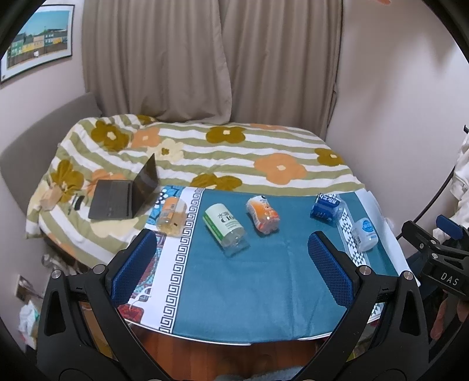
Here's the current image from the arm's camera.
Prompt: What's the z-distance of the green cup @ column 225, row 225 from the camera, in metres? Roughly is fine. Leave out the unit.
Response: 0.37

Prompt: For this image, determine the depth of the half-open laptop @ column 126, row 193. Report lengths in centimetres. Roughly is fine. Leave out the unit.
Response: 77

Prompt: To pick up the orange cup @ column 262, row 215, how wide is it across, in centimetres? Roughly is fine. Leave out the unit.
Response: 6

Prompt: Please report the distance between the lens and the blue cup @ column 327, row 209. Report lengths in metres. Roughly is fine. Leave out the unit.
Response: 0.43

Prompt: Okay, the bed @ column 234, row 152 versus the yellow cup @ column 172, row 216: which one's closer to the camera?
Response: yellow cup

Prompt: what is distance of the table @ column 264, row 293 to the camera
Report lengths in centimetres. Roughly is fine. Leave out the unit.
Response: 31

